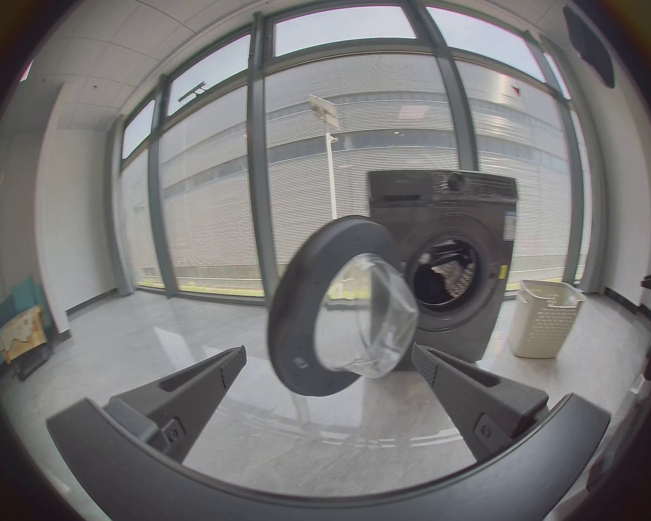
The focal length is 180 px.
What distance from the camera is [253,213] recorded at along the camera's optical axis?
1.16 m

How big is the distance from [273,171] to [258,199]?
267 mm

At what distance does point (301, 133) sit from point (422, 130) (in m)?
0.84

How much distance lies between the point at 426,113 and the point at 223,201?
1703 millimetres

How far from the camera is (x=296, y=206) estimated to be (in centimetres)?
124.6

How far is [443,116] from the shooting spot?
2.823 feet

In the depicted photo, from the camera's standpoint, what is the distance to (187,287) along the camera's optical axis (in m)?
1.70

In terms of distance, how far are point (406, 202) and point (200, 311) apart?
1.76 m

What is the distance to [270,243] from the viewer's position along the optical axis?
130.7 centimetres

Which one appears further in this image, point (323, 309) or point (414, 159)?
point (414, 159)

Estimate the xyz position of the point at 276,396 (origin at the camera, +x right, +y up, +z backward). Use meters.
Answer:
(-0.202, -0.575, -0.613)

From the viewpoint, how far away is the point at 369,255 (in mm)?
391

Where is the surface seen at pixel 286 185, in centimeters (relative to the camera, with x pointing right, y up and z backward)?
(-27.9, 55.0, -121.8)

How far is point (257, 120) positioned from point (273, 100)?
10.54 inches

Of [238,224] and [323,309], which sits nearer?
[323,309]

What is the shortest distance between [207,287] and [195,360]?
3.309ft

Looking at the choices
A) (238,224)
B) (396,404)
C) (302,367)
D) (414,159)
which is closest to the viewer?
(302,367)

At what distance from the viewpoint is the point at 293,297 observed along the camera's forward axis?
276mm

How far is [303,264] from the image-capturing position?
0.28 meters

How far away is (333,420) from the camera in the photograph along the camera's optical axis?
1.648 feet

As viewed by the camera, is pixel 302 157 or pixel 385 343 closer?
pixel 385 343

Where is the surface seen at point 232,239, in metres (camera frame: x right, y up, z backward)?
(-0.793, 0.179, -1.411)

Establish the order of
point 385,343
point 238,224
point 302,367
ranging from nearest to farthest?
point 302,367
point 385,343
point 238,224
